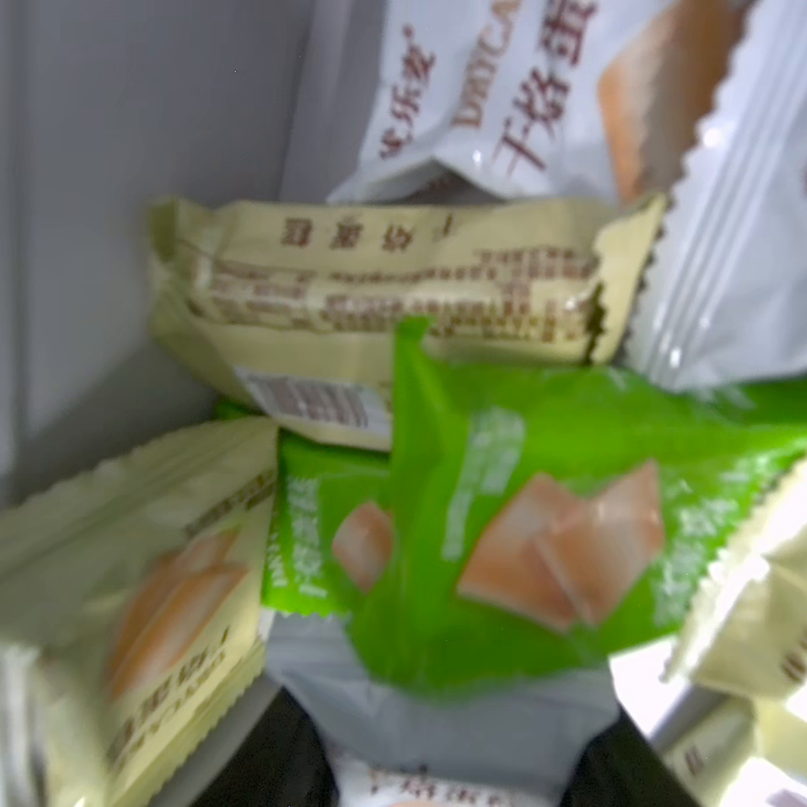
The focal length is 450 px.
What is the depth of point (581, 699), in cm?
7.2
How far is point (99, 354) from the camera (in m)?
0.069
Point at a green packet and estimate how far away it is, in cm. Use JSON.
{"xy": [574, 485], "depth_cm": 5.9}
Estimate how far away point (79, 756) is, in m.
0.075
